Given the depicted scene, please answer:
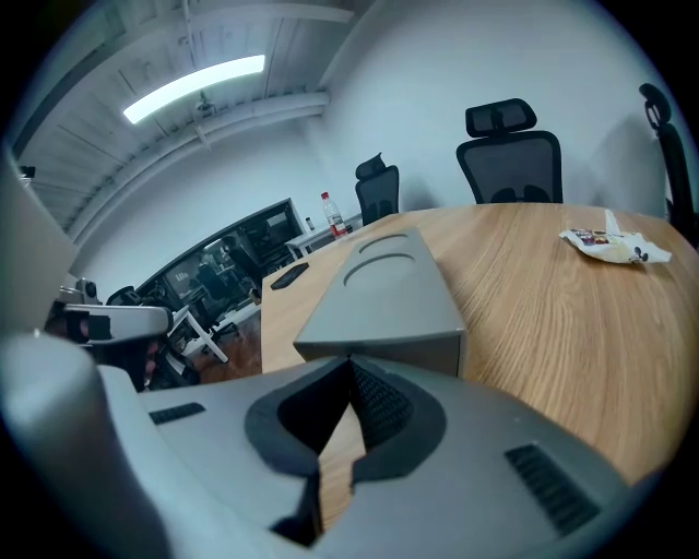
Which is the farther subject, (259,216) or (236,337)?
(259,216)

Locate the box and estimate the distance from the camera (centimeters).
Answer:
(382, 287), 14.9 centimeters

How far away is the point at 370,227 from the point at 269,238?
7.203ft

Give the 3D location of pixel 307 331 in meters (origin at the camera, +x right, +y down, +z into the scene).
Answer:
(-0.035, 0.045, 0.131)

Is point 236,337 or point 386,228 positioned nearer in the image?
point 386,228

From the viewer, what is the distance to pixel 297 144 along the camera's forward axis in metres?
2.166

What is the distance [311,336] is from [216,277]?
2.917 m

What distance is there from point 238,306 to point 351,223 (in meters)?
2.255

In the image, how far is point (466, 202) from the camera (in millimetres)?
1172

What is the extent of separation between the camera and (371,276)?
0.584ft

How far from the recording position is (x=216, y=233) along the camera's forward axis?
1.983m

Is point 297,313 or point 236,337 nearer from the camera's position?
point 297,313

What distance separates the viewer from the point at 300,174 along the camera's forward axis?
7.625ft

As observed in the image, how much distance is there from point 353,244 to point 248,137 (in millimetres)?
2787

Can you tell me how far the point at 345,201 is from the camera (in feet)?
7.998

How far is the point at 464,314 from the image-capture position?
6.32 inches

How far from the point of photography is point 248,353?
5.035ft

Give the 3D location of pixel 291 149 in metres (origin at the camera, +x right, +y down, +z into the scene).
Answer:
(-0.927, -2.041, 2.146)
